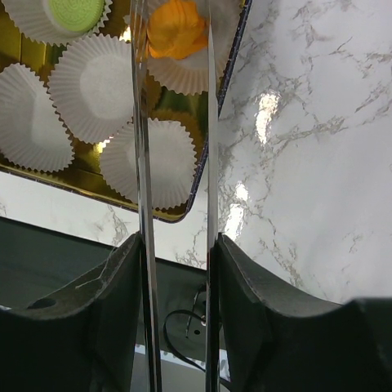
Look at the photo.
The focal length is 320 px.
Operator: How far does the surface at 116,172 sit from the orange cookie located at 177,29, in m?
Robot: 0.119 m
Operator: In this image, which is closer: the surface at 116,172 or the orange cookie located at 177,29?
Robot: the orange cookie located at 177,29
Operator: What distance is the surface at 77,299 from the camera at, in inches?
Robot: 2.9 in
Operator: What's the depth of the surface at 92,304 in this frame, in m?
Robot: 0.069 m
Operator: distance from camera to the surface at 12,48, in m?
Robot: 0.240 m
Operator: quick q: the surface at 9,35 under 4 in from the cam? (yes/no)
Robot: no
